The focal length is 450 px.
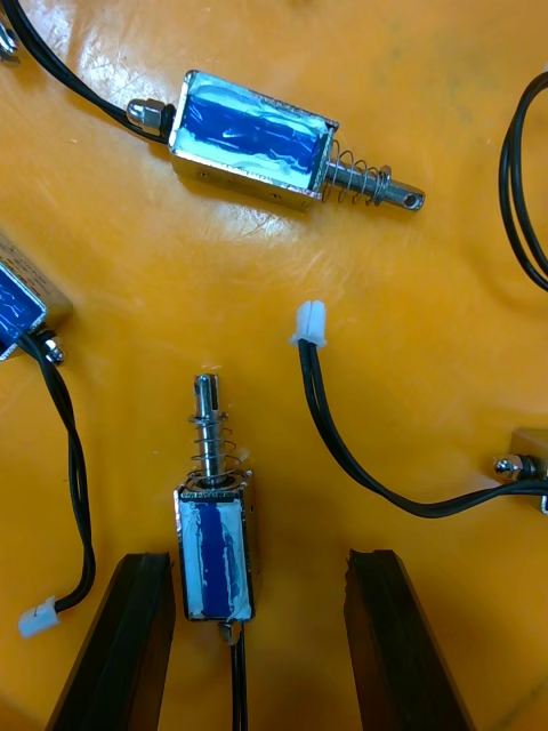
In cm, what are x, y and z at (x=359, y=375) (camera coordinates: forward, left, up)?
(10.5, -2.2, -0.5)

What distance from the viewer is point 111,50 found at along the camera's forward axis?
0.308 ft

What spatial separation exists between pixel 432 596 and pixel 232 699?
0.057 meters

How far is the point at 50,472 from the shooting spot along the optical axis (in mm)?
105

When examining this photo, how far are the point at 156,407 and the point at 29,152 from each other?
2.44 inches

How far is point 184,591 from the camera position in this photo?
0.322 feet

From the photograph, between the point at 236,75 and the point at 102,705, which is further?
the point at 236,75

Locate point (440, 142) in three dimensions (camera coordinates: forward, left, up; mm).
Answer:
(99, -39, 47)

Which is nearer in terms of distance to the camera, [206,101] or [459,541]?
[206,101]

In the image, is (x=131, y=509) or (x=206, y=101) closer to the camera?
(x=206, y=101)

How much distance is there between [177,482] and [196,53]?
0.314ft

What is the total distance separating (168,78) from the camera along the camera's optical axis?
9.5cm

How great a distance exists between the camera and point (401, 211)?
0.101 metres

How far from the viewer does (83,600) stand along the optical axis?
11.0cm

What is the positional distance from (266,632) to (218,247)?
96mm

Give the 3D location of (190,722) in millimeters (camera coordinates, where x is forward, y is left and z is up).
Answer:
(115, 19, -96)

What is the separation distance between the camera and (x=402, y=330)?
0.341 feet

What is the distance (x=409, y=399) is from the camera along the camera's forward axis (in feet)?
0.348

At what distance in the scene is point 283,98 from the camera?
97 millimetres

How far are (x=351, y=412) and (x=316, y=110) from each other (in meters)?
0.068

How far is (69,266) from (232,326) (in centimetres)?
3.9
